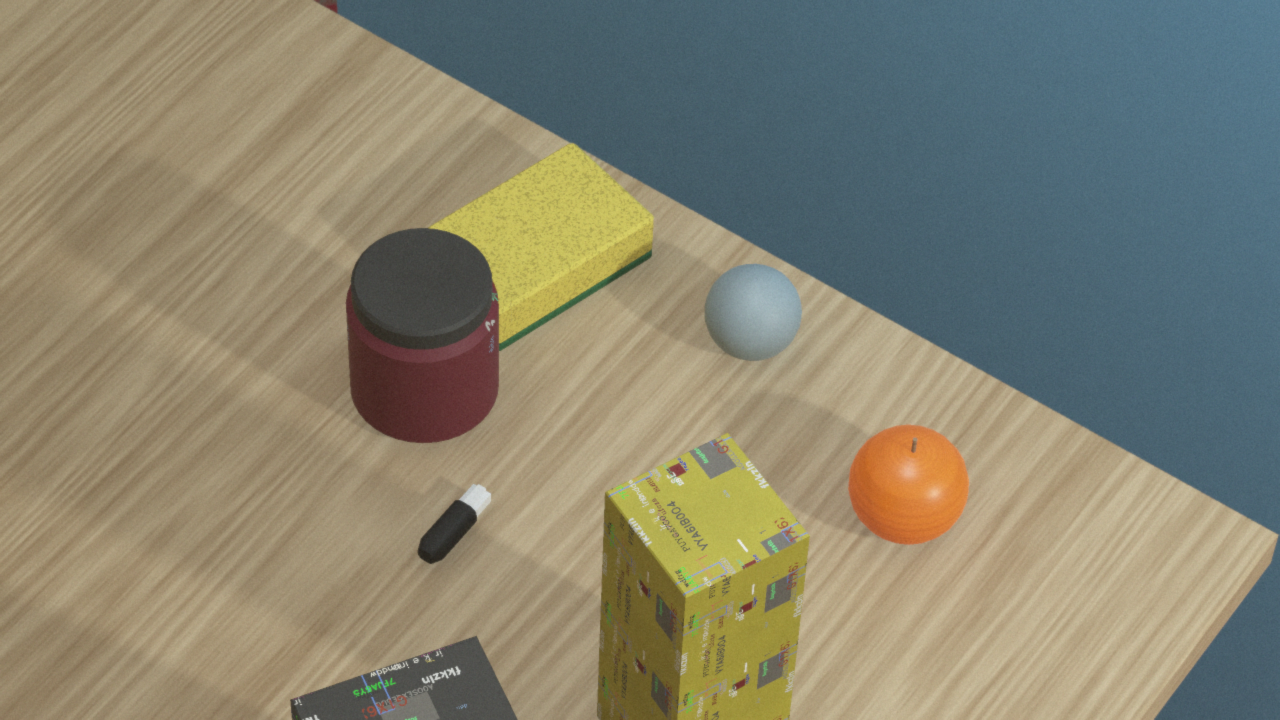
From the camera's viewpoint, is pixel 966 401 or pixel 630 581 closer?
pixel 630 581

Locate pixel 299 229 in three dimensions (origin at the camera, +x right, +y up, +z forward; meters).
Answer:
(-0.194, 0.074, 2.056)

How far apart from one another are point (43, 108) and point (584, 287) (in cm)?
34.6

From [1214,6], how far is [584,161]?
432mm

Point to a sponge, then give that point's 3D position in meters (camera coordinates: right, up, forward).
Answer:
(553, 237), at (-0.048, 0.068, 2.012)

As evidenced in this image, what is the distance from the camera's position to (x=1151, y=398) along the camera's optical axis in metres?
2.505

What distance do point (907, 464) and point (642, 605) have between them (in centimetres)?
22.6

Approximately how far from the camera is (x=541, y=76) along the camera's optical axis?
2.696 m

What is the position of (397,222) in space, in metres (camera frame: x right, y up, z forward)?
(-0.139, 0.079, 2.061)

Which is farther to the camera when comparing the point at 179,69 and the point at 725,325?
the point at 179,69

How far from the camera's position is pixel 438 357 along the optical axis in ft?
6.239

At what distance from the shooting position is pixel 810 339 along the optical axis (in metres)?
2.016

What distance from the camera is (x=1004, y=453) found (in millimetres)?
1970

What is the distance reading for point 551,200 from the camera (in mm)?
2029

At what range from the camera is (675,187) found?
2685 mm

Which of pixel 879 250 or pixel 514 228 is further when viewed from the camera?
pixel 879 250

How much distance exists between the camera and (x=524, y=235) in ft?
6.600

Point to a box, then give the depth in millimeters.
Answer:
[699, 592], 1671 millimeters

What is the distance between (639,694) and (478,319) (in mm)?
238
